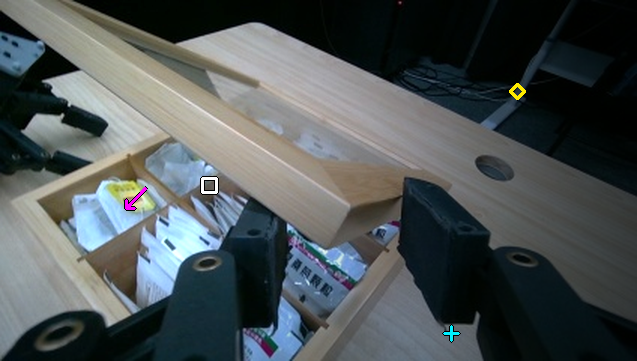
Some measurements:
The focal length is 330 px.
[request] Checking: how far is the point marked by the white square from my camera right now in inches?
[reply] 10.1 inches.
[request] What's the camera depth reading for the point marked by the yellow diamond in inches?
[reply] Maybe 68.5 inches.
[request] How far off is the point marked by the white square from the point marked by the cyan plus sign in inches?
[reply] Somewhere around 9.0 inches.
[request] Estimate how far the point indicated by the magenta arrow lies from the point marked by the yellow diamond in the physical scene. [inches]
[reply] Roughly 78.4 inches in a straight line.
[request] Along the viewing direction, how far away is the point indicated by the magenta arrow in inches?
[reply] The camera is 9.5 inches from the point indicated by the magenta arrow.
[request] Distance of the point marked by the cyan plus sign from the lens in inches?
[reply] Its depth is about 10.4 inches.
